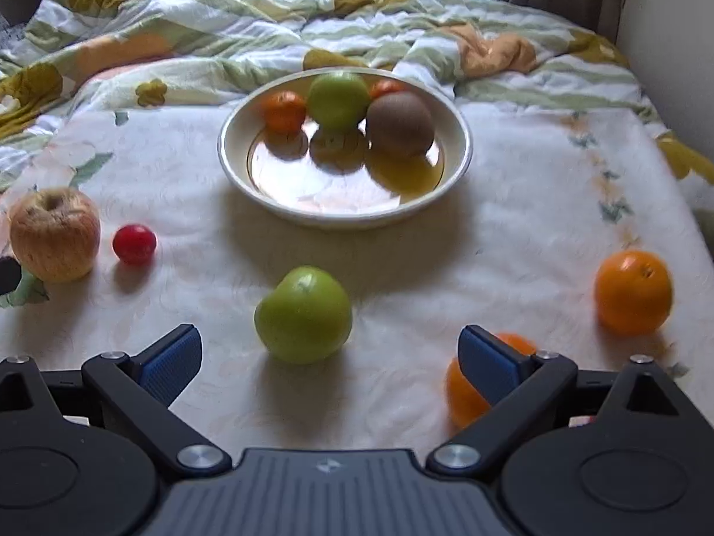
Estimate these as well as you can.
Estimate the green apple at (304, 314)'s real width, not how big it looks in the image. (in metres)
0.051 m.
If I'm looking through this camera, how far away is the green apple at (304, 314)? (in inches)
8.3 in.
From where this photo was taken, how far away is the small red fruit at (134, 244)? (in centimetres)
27.3 cm.
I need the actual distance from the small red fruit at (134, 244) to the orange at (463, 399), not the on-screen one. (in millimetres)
223 mm.
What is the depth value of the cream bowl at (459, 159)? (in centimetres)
30.5 cm.
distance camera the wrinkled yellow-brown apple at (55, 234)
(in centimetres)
24.0 cm.
